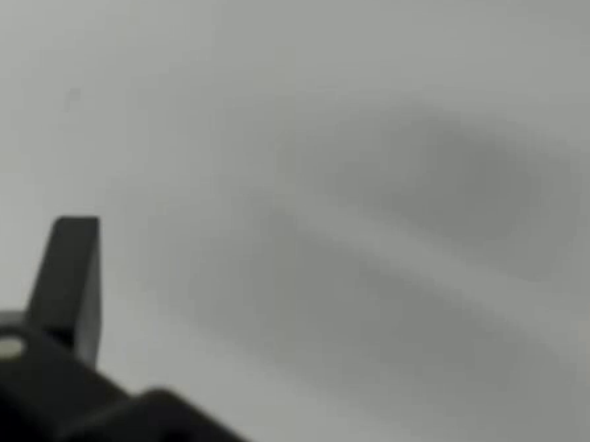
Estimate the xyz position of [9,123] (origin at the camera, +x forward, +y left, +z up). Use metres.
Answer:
(0.280, 0.085, 0.029)

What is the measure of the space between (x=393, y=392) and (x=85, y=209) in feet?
0.375

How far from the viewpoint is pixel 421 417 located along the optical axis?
0.324m

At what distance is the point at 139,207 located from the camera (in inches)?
11.50

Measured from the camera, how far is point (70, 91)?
0.275m

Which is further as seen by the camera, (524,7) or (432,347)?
(432,347)

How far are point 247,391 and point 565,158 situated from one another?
0.124m

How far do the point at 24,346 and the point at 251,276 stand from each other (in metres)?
0.190

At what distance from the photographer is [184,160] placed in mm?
284

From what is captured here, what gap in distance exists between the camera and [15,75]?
0.273 meters

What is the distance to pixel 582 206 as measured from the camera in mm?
287

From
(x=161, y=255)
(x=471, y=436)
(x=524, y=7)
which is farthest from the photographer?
(x=471, y=436)

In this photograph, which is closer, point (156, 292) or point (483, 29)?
point (483, 29)

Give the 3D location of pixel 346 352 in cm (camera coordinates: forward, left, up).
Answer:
(31.4, -1.5, -4.1)

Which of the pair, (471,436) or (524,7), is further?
(471,436)

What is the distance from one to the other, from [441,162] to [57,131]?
0.112m

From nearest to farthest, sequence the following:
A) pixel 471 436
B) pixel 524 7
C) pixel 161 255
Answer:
pixel 524 7 < pixel 161 255 < pixel 471 436

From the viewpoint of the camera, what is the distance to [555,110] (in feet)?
0.898

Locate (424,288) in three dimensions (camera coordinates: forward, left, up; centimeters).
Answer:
(30.2, -3.8, -2.0)

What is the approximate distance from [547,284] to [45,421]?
0.224 meters

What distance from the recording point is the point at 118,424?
94mm

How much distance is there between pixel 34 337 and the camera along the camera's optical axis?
4.56 inches

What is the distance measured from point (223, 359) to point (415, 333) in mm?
61
